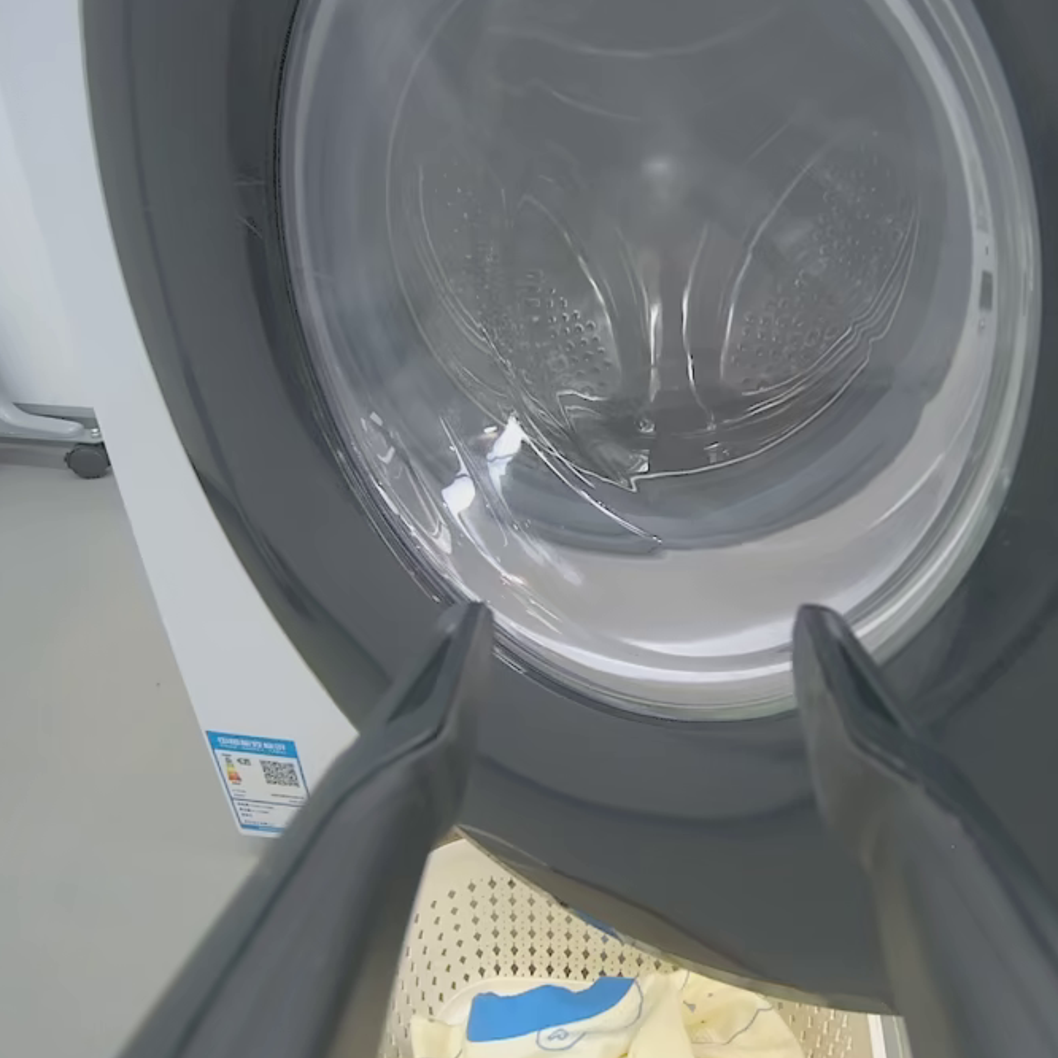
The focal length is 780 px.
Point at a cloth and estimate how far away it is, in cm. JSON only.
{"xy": [672, 1038], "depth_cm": 36.8}
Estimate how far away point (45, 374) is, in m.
1.099
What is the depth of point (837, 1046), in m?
0.413
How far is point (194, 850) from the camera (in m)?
0.606
